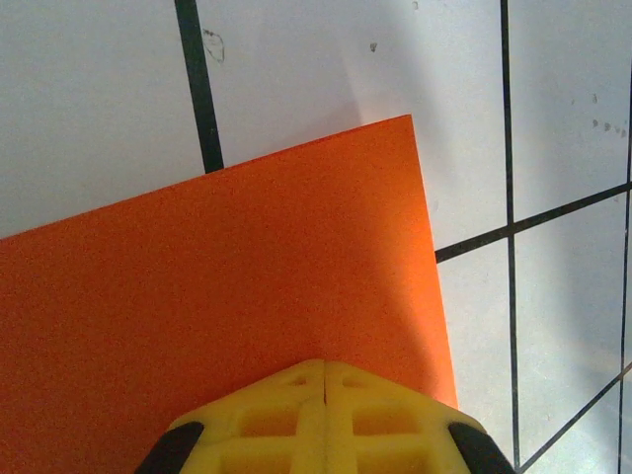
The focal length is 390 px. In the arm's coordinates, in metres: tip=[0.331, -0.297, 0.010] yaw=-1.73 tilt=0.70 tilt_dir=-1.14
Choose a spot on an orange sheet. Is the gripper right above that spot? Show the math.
Orange sheet: at (156, 301)
Going straight down, the gripper lands at: (317, 379)
Offset right in the picture ~ -0.037 m
Offset up in the picture ~ 0.026 m
Picture right, in the arm's axes = (cos(yaw), sin(yaw)) = (cos(-1.73), sin(-1.73)) = (-0.159, -0.987)
Picture up, in the arm's axes = (-sin(yaw), cos(yaw)) = (0.987, -0.159)
Move = offset right * picture right + offset up * picture up = -0.037 * (-0.159, -0.987) + 0.026 * (0.987, -0.159) = (0.032, 0.032) m
New position = tip + move = (0.331, -0.297) + (0.032, 0.032) = (0.363, -0.265) m
Length of the move = sqrt(0.032**2 + 0.032**2) = 0.045 m
Lined up (within 0.02 m)? 0.045 >= 0.02, so no
